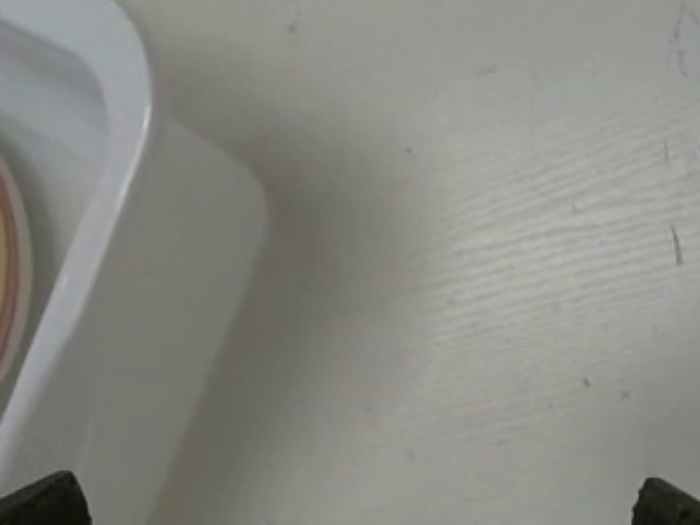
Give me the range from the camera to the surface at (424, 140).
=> 16.3 in
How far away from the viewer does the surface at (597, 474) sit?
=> 14.3 in
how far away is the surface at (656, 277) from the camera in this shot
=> 14.4 in
